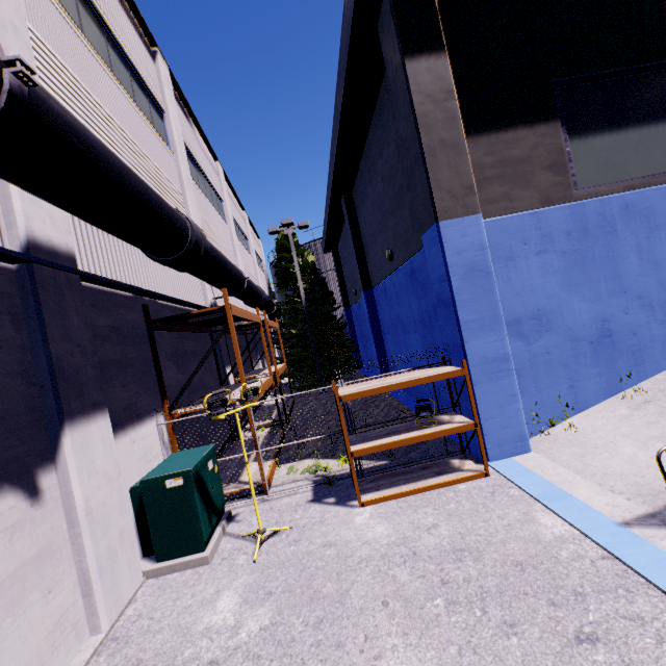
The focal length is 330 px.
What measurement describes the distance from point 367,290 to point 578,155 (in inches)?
398

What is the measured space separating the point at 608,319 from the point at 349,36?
894cm

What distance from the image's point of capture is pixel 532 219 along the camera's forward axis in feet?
24.5

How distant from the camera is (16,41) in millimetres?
5004

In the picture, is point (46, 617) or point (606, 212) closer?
point (46, 617)

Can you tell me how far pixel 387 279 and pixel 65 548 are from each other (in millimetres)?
11956

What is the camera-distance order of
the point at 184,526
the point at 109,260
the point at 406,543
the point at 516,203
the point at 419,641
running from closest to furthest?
the point at 419,641 → the point at 406,543 → the point at 184,526 → the point at 109,260 → the point at 516,203

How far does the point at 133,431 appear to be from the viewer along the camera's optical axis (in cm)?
626

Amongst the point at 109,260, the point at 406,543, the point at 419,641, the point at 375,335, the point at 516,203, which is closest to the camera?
the point at 419,641

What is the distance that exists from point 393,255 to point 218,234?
973cm

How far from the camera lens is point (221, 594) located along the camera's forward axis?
4703 mm

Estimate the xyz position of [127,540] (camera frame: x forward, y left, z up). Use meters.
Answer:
(5.14, 3.18, -3.21)

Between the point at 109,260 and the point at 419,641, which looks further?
the point at 109,260

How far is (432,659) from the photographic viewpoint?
10.6 ft

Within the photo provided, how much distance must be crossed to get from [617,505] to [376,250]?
38.2 feet

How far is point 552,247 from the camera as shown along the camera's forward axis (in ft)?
24.5

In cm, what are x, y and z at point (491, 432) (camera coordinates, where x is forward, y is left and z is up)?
(682, -325, -204)

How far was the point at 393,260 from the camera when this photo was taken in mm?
12133

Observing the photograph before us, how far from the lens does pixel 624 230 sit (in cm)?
759

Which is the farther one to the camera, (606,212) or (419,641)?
(606,212)

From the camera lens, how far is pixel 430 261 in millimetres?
7555

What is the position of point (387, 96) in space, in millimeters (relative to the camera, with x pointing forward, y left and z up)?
(9391, -1541, 6676)

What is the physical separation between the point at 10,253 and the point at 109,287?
93.1 inches
